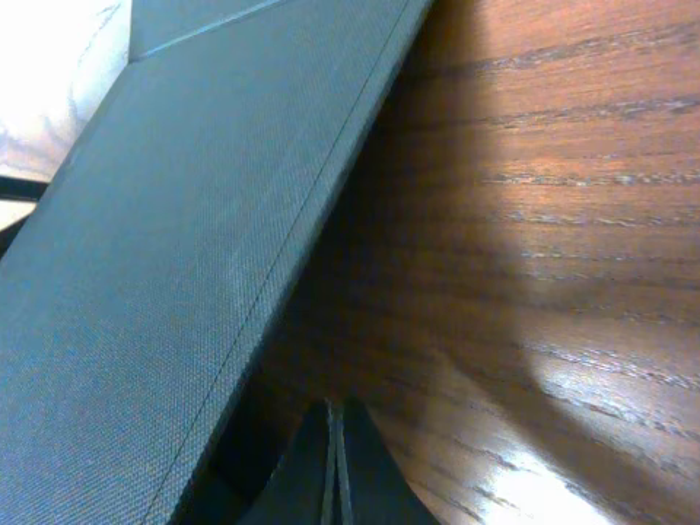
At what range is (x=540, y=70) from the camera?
0.299 feet

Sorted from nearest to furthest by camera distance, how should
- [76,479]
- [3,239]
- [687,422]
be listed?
[687,422]
[76,479]
[3,239]

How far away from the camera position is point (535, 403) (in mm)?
93

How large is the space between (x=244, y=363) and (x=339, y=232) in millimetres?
57

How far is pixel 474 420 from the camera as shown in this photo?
0.334ft

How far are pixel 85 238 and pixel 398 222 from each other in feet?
0.384

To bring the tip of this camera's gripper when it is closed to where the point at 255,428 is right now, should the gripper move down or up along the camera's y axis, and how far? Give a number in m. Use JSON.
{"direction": "down", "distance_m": 0.022}

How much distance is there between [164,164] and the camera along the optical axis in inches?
5.89

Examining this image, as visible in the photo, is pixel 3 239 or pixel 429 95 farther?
pixel 3 239

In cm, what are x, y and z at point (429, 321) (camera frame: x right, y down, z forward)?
(1.8, 1.4, 11.0)

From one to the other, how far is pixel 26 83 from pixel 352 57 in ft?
1.476

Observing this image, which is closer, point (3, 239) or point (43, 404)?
point (43, 404)

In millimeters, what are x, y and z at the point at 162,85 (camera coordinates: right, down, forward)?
(-76, -72, 187)

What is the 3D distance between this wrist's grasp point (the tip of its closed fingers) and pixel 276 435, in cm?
6.4

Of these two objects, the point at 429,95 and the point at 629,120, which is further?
the point at 429,95

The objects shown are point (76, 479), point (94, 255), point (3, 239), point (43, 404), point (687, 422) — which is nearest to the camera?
point (687, 422)

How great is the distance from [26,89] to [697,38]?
51.0 cm

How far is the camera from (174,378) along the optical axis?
0.093 meters

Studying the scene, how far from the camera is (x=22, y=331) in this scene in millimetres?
158

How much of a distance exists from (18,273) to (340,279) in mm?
151

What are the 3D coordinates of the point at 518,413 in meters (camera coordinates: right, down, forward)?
(0.033, 0.030, 0.095)

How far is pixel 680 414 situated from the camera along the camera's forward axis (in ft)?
0.251

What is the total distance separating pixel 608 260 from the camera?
0.274 feet

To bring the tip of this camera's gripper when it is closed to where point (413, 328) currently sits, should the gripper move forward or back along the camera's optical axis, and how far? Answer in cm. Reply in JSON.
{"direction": "forward", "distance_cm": 1.8}

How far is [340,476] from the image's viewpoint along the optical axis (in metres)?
0.067

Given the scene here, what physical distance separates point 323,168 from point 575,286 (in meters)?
0.052

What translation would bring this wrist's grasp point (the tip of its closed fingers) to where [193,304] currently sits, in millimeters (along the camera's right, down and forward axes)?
(-30, -25, 6)
